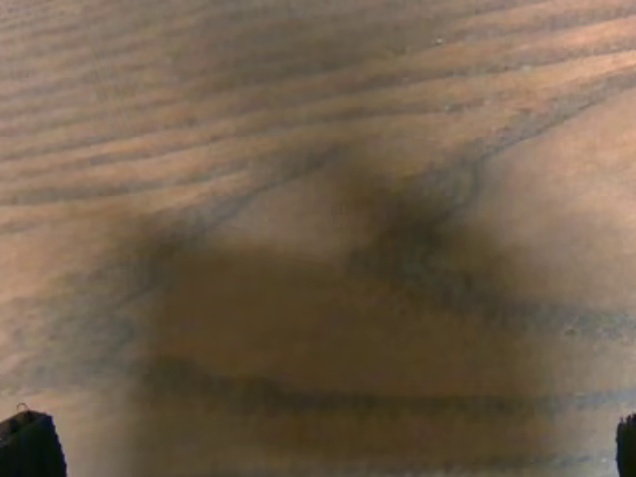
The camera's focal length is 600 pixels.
Operator: What is the distance between the camera and point (x=527, y=100)?
A) 6 inches
B) 3 inches
Robot: A
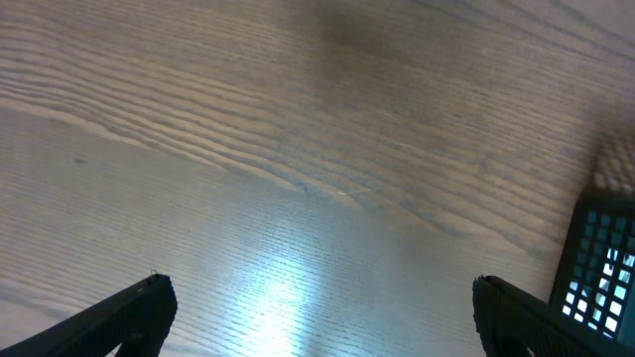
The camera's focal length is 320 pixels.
Operator: What is the distance between the camera and point (x=80, y=104)?
A) 26 inches
B) 12 inches
Robot: B
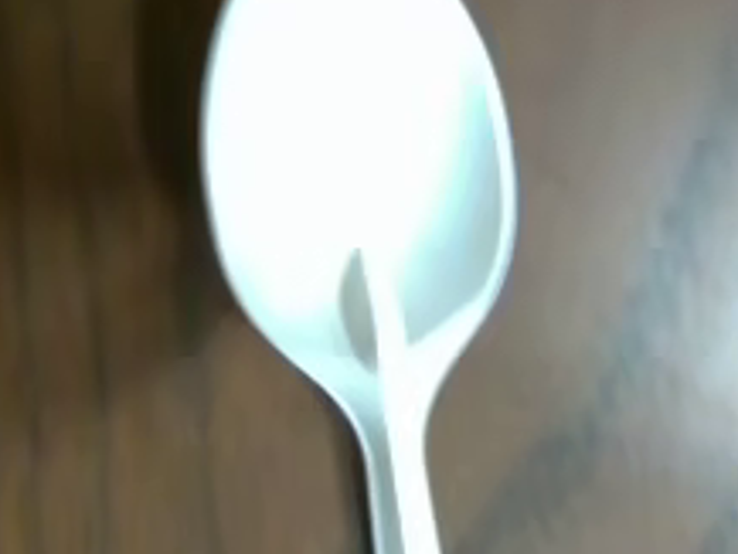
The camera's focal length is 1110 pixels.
Operator: What is the distance between the camera and point (x=304, y=385)?
A) 6 inches
B) 12 inches
C) 3 inches
D) 24 inches
Robot: A
